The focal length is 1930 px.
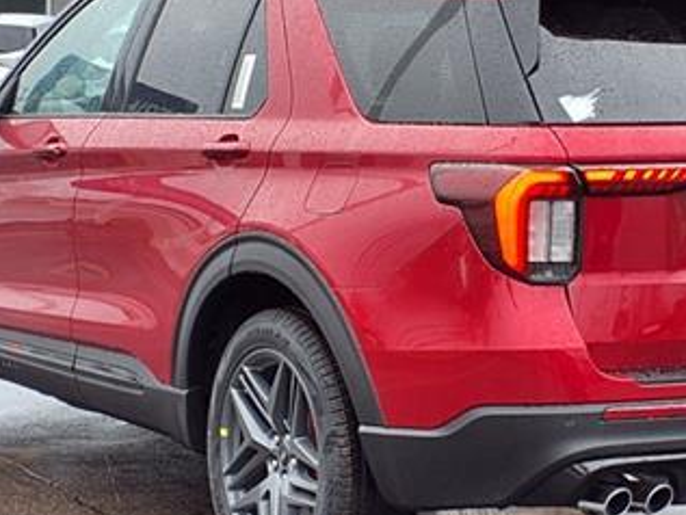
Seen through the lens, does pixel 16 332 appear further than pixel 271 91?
Yes

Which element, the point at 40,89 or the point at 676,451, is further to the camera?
the point at 40,89

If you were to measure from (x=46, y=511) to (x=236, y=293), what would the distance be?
1.30 meters

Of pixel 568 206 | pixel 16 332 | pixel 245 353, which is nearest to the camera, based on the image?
pixel 568 206

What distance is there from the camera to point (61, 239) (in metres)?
6.33

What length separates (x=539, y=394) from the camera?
448 cm

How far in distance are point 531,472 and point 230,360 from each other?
3.88ft

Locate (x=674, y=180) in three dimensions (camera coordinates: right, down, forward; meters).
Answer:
(0.78, -0.18, 4.54)

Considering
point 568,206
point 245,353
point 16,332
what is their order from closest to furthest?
point 568,206
point 245,353
point 16,332

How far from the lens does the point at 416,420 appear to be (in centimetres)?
468

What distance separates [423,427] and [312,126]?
36.5 inches

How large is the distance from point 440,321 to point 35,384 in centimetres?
234

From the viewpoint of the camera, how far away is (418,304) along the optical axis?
4.68m

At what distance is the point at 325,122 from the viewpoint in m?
5.09

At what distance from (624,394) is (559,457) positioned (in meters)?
0.21

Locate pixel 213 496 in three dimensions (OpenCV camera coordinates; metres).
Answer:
(-0.37, 0.68, 5.50)

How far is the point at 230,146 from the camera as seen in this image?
540 cm

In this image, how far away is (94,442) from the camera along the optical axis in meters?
7.41

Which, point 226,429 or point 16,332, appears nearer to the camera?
point 226,429

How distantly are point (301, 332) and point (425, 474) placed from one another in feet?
2.03

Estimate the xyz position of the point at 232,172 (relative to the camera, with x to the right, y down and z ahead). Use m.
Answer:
(-0.31, -0.24, 5.41)

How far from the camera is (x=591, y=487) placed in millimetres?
4501

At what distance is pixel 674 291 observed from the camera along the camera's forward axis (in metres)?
4.54
